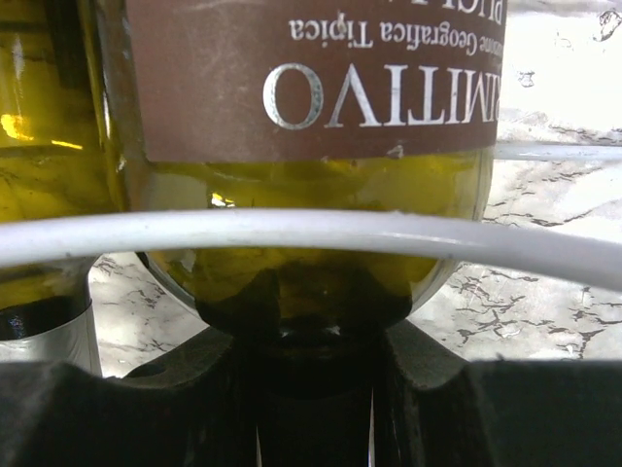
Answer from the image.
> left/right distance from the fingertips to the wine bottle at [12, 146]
Left by 65 millimeters.
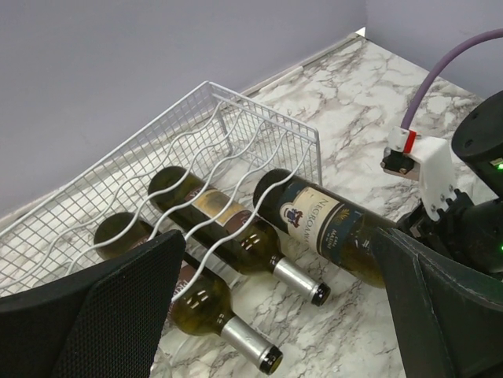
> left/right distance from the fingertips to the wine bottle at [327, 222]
Right by 41 millimeters.
